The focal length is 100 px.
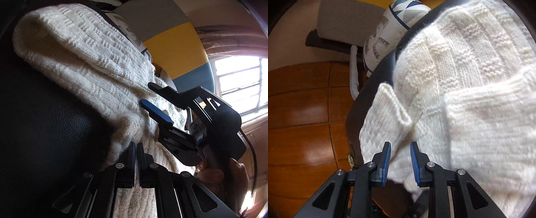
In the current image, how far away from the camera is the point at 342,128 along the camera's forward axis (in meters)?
0.909

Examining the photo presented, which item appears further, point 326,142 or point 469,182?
point 326,142

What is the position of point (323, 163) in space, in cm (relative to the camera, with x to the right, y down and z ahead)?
(-72.5, 44.5, 71.1)

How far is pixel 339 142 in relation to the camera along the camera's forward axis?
2.819ft

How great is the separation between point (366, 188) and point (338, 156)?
3.348 ft

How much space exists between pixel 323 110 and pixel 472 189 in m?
1.139

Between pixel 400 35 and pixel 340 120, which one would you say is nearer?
pixel 400 35

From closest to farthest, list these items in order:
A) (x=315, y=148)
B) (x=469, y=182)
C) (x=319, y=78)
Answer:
1. (x=469, y=182)
2. (x=315, y=148)
3. (x=319, y=78)

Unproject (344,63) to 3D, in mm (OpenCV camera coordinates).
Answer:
(-716, -698, 1077)

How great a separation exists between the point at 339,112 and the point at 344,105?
0.332 ft

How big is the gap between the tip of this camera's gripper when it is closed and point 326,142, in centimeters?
98.4

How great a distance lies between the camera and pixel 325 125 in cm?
81.5

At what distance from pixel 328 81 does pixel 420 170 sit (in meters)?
1.257

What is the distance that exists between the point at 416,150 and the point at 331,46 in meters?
0.939

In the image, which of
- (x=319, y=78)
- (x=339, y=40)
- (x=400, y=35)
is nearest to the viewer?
(x=400, y=35)

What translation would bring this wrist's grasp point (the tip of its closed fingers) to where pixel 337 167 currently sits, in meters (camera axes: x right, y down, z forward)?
(-0.606, 0.460, 0.654)

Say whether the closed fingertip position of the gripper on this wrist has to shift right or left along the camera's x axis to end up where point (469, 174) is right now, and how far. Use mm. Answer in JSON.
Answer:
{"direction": "right", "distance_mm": 51}

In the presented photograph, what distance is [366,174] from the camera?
0.203 feet

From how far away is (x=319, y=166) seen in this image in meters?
0.671

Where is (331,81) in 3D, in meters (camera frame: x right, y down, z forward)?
(-0.775, -0.400, 0.936)

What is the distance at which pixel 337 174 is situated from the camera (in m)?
0.057

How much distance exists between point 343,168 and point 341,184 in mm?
1031

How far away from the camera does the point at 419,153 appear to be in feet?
0.300

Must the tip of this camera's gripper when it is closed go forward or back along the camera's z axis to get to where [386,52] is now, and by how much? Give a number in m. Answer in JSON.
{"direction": "forward", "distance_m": 0.220}

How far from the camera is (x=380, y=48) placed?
0.347 metres

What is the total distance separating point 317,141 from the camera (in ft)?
2.400
